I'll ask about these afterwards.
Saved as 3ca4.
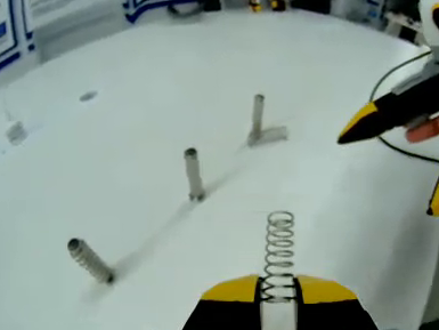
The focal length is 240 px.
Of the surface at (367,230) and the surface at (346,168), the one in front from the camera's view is the surface at (367,230).
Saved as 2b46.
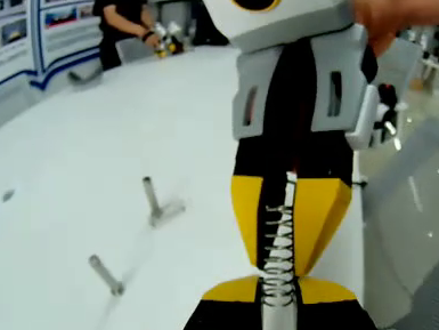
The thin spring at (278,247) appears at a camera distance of 4 inches.
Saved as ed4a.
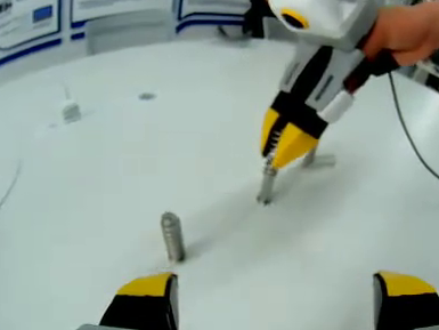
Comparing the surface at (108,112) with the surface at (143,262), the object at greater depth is the surface at (108,112).
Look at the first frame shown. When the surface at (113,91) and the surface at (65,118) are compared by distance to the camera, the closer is the surface at (65,118).
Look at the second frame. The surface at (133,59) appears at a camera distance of 53 inches.
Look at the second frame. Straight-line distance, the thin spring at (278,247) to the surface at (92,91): 39 inches.
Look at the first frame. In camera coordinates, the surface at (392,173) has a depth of 10 inches.
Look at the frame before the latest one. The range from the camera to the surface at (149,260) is 10 inches.
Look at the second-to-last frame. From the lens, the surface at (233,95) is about 27 inches away.
